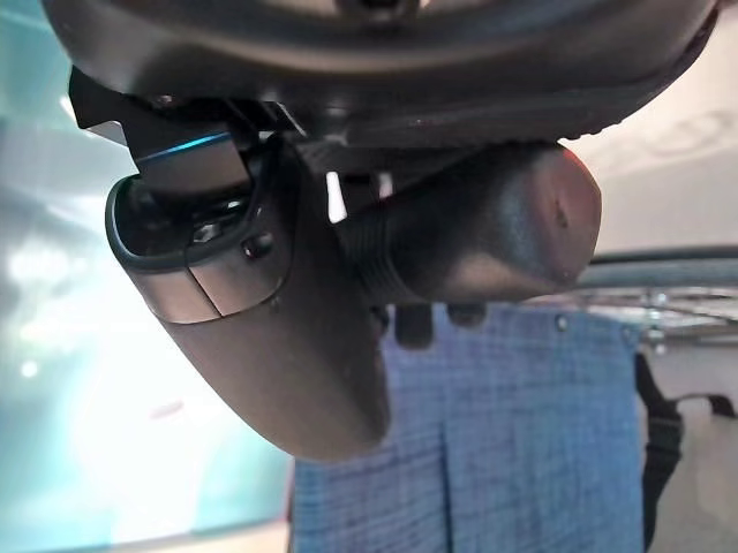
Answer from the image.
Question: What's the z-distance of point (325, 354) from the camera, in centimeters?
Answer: 7.5cm

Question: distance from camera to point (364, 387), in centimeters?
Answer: 8.6cm

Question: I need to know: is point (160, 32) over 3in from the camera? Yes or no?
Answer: no

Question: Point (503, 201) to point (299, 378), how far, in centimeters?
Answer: 5.7cm

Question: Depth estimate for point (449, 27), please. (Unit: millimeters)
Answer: 41mm

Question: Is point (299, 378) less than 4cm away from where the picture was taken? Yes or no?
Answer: no

